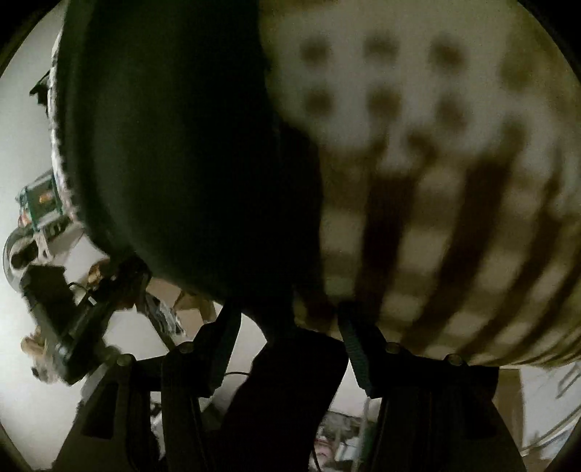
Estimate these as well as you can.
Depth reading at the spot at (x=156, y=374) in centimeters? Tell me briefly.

6.3 cm or so.

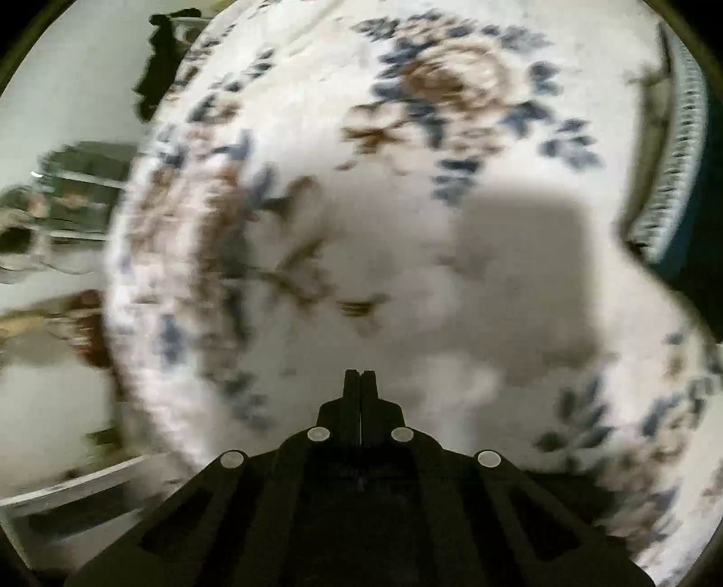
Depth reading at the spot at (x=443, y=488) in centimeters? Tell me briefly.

5.4 cm or so.

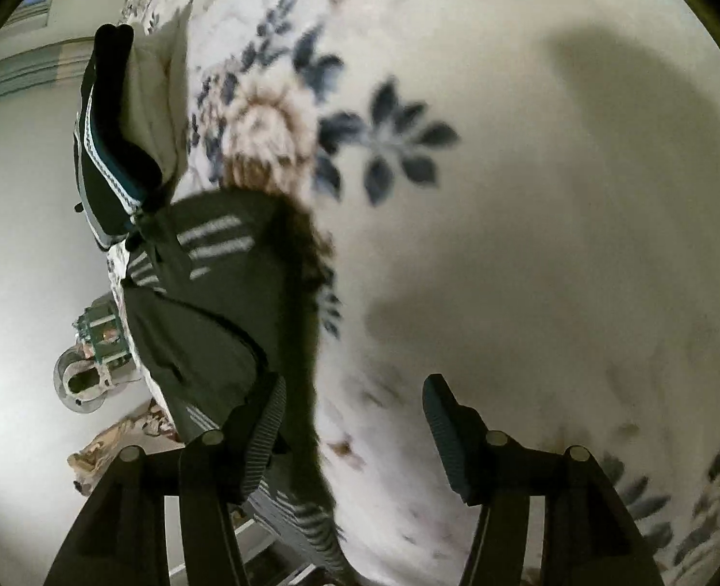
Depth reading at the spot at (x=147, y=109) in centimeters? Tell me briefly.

20.9 cm or so.

